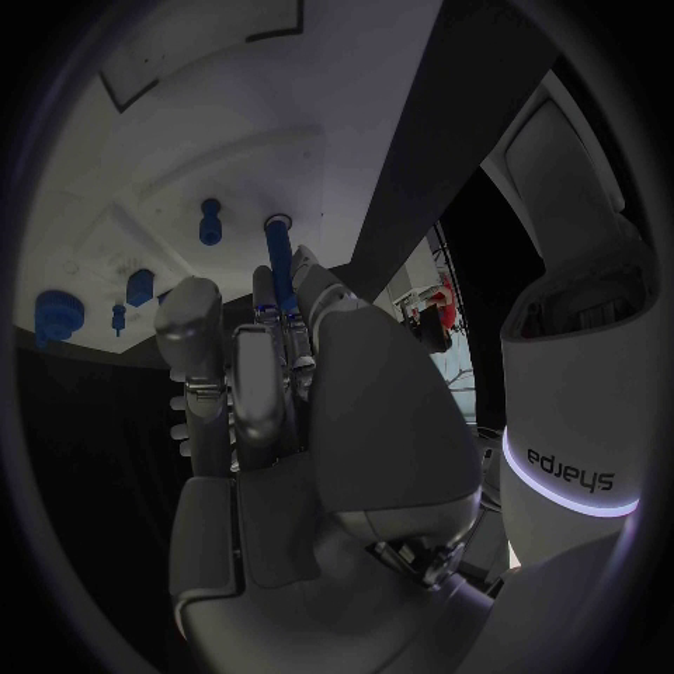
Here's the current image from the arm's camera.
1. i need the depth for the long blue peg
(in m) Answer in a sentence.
The depth of the long blue peg is 0.126 m.
